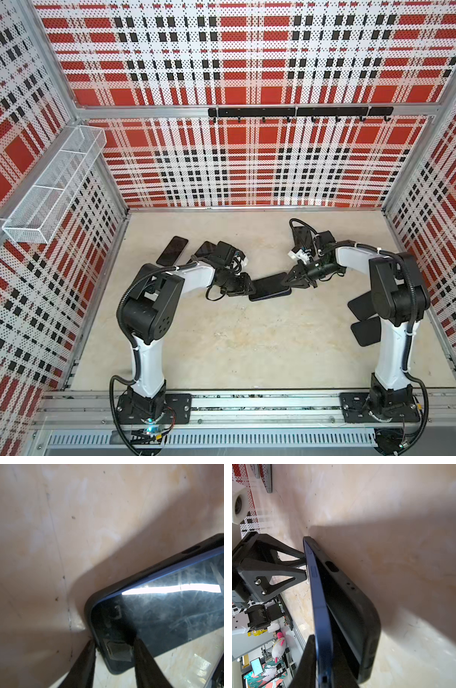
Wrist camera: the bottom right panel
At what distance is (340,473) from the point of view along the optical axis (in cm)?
10.0

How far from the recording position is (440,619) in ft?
0.270

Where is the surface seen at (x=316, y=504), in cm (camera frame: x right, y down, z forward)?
(-3.3, -7.6, 13.8)

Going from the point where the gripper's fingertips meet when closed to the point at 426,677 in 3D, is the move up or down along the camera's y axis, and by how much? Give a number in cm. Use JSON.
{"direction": "down", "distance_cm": 1.9}

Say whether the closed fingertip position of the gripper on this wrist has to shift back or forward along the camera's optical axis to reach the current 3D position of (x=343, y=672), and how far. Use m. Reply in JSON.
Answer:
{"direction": "back", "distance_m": 0.031}

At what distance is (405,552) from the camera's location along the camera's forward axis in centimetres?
8.3

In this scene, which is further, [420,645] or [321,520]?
[321,520]

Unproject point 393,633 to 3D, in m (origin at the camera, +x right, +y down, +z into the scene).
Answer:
(0.039, 0.044, 0.113)

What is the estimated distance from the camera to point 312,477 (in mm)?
128

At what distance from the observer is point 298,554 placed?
0.180m

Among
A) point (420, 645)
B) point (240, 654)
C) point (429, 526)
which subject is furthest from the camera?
point (240, 654)

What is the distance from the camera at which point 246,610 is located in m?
0.412

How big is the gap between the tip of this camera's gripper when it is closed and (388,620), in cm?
5.8

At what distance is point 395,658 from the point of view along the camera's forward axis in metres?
0.119

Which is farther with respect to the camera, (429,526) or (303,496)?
(303,496)

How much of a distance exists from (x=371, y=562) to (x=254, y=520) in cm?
69.9

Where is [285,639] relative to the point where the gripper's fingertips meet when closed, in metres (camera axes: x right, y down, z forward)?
(-0.392, 0.369, 0.730)

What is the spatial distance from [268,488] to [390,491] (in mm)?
279

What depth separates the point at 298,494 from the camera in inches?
6.38

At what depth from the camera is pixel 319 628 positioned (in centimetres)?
6.1

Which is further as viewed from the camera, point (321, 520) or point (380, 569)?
point (321, 520)

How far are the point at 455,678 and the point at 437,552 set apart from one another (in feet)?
0.235

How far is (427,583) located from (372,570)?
36mm

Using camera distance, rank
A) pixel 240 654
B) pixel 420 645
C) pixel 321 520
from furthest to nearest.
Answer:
pixel 240 654, pixel 321 520, pixel 420 645

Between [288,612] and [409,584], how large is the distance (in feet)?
1.604

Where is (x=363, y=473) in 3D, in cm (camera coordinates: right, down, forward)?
(1.2, -6.4, 8.6)

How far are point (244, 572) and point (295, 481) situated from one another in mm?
132
